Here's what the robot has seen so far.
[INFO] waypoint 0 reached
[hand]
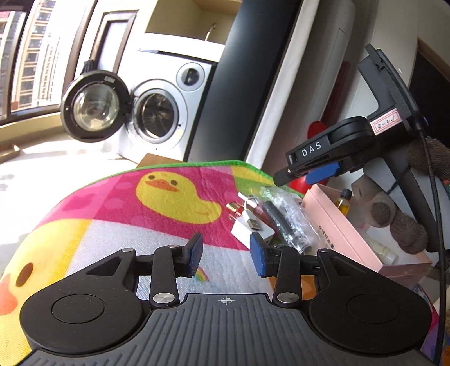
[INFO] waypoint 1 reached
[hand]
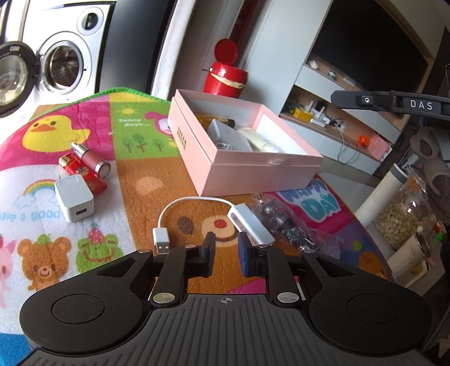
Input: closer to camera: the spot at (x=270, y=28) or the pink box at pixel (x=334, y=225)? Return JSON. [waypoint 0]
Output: {"value": "pink box at pixel (x=334, y=225)"}
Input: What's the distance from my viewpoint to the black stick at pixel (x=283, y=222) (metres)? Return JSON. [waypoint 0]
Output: {"value_m": 0.259}
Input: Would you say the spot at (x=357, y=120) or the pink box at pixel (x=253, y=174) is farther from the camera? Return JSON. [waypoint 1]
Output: {"value": "spot at (x=357, y=120)"}
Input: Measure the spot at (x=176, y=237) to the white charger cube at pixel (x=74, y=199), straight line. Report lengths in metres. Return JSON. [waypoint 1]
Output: {"value_m": 0.111}
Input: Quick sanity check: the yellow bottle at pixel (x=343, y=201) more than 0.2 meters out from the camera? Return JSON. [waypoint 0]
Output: {"value": true}
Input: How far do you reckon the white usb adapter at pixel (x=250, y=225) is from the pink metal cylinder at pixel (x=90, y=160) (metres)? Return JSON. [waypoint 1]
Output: {"value_m": 0.201}
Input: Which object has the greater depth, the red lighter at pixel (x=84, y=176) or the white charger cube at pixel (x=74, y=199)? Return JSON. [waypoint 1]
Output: {"value": "red lighter"}
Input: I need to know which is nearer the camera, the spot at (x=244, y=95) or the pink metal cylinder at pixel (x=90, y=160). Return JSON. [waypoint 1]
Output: {"value": "pink metal cylinder at pixel (x=90, y=160)"}
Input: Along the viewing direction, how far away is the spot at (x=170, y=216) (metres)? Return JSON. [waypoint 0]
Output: {"value_m": 0.242}
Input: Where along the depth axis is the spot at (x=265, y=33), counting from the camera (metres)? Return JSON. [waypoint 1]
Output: {"value_m": 1.289}
